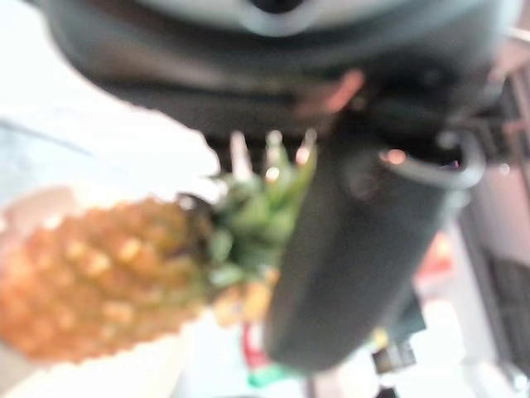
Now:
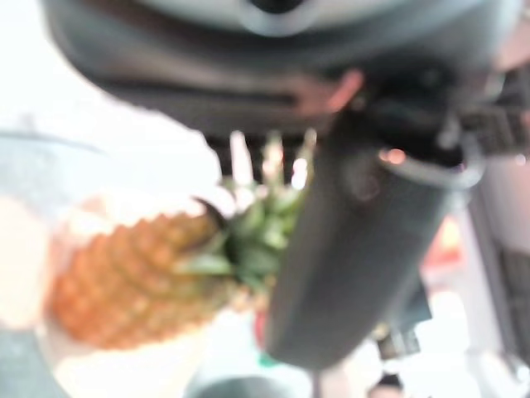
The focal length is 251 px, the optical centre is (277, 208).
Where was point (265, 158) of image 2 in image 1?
moved
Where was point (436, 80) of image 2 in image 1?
on the gripper
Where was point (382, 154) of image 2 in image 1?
on the gripper
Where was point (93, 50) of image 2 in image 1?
on the gripper
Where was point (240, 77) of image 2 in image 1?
on the gripper
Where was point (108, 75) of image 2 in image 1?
on the gripper
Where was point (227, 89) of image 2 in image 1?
on the gripper
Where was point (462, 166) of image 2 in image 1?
on the gripper
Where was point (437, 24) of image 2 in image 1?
on the gripper
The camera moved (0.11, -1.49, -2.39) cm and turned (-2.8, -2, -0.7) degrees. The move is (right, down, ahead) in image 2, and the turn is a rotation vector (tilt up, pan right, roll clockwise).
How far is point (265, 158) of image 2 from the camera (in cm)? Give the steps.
Match in image 1: it moved, so can't triangulate
Depth by eye ≈ 12.4 cm
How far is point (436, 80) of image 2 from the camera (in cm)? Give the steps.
Match in image 1: it moves with the camera, so can't triangulate
Depth by eye ≈ 5.7 cm
